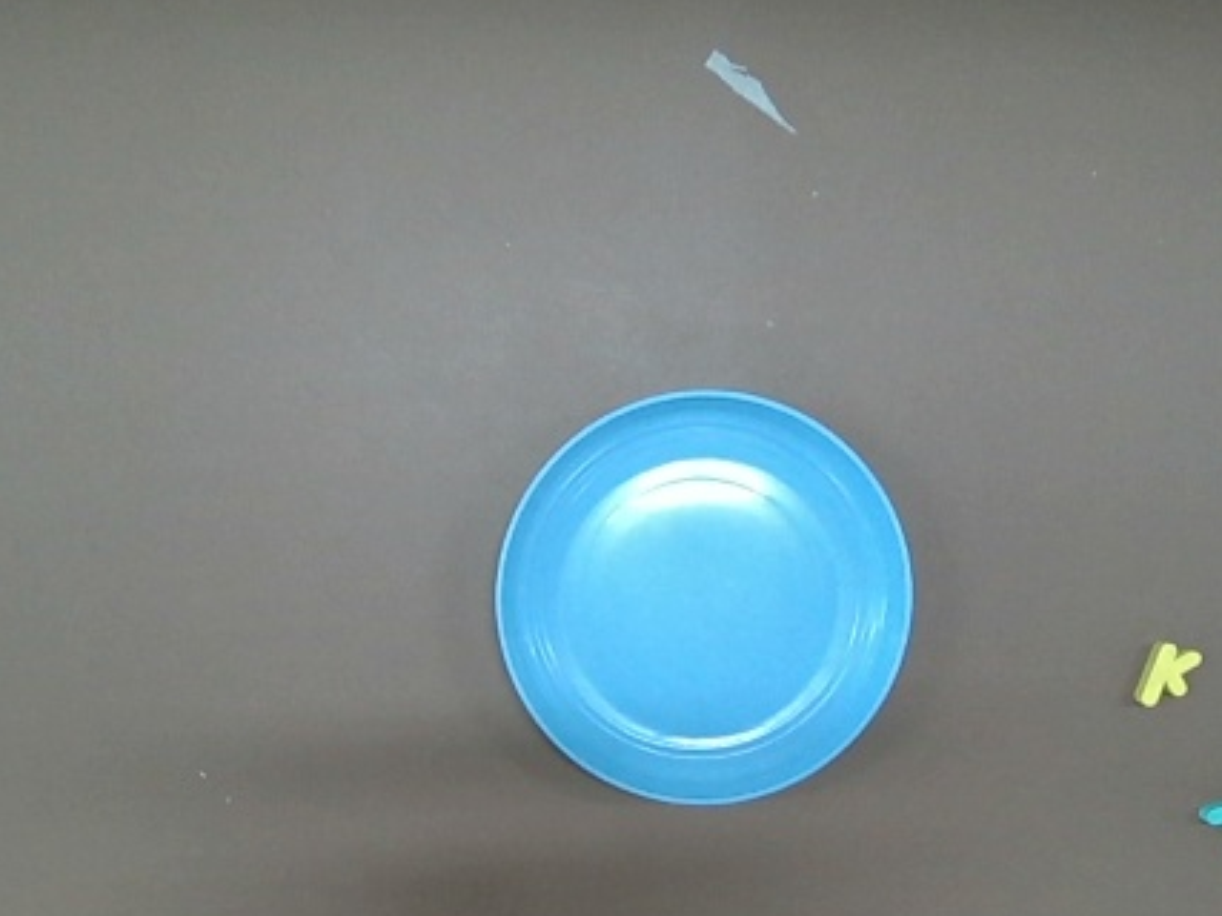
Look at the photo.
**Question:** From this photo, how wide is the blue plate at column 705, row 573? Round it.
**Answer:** Roughly 8 inches

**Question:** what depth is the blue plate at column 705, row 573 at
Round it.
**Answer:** Roughly 21 inches

